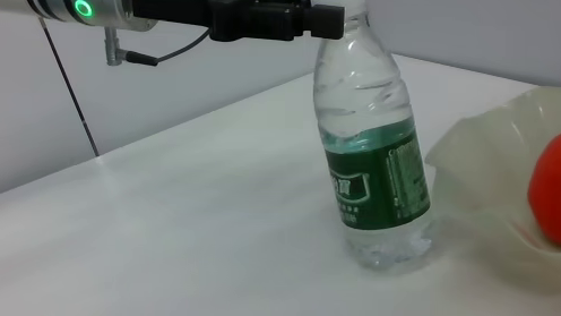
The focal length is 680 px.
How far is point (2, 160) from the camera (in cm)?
83.3
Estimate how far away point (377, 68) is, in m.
0.407
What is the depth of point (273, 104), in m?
0.835
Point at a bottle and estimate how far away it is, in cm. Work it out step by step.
Position in the image: (363, 108)
Edges: (321, 139), (413, 120)
Size in the image = sqrt((413 - 321)^2 + (139 - 120)^2) = 94 px
True size: about 5.7 cm
Depth = focal length * true size / size in the image = 680 * 5.7 / 94 = 41.2 cm
